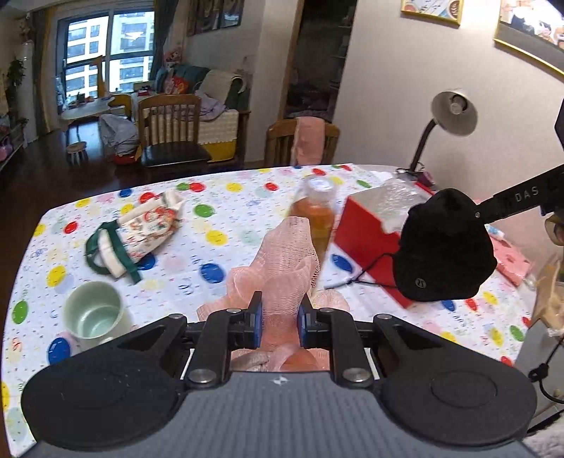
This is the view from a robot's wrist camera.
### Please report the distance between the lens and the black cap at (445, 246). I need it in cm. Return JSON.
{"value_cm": 21.7}

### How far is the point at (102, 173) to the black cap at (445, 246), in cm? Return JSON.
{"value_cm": 269.8}

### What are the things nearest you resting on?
A table with a colourful polka-dot cover

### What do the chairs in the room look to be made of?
Wood

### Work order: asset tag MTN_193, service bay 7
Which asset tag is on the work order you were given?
MTN_193

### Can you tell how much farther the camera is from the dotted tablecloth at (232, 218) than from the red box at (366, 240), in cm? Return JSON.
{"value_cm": 8.7}

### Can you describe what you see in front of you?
My gripper is holding a sheer pink bag or piece of fabric over a table with a cup, a jar, a red box and a desk lamp, and there are chairs and a window further back.

